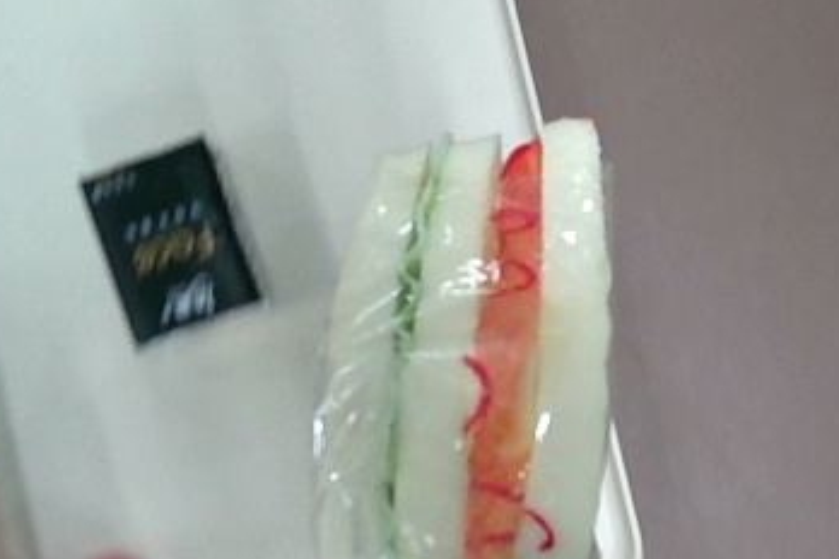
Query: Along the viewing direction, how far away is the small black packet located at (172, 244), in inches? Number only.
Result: 14.2
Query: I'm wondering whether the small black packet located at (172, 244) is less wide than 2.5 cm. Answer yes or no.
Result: no
